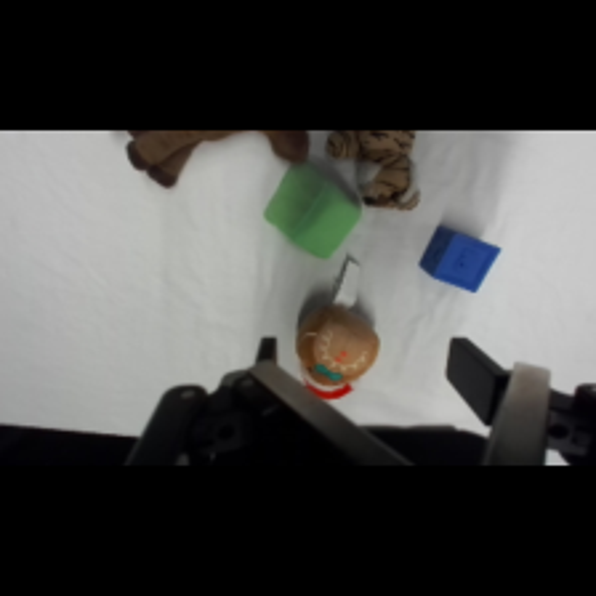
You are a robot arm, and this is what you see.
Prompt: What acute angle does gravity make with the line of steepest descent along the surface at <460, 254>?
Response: 87 degrees

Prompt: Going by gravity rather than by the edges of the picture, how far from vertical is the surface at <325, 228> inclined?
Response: 49 degrees

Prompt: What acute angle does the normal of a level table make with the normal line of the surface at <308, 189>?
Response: 38 degrees

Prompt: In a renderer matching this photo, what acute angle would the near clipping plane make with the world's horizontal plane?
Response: 20 degrees

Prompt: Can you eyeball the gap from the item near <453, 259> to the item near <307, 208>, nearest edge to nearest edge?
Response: 3.5 in

